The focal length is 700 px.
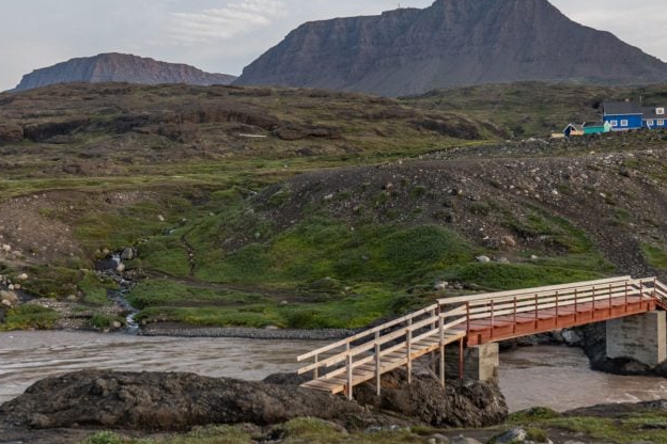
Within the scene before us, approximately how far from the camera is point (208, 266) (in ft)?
216

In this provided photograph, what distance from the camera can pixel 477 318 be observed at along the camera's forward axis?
33.8m

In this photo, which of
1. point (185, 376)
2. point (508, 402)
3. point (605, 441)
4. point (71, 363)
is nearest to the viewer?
point (605, 441)

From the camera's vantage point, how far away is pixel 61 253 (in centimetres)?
6843

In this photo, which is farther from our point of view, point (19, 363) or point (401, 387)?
point (19, 363)

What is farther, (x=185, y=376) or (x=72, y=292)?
(x=72, y=292)

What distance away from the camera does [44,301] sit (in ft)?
182

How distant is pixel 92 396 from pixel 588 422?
55.7 feet

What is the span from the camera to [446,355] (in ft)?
110

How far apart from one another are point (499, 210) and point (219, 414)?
45.1 m

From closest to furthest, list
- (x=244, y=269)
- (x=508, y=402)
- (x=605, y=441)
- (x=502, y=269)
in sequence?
1. (x=605, y=441)
2. (x=508, y=402)
3. (x=502, y=269)
4. (x=244, y=269)

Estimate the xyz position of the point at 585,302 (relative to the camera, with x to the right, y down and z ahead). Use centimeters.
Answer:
(1350, 434, 3805)

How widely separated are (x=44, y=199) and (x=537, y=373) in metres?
59.6

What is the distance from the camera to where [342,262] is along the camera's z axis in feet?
199

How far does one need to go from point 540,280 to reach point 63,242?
1842 inches

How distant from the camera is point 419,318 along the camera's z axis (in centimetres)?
4300

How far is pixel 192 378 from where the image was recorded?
25.1m

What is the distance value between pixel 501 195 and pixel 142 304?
33.9m

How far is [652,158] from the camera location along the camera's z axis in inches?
3003

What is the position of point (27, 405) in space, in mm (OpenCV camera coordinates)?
(-10546, 6313, 23821)

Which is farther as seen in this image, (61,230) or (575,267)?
(61,230)

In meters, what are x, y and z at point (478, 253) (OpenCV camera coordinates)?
(11.54, 2.52, 56.23)

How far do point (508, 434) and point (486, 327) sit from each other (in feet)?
40.4
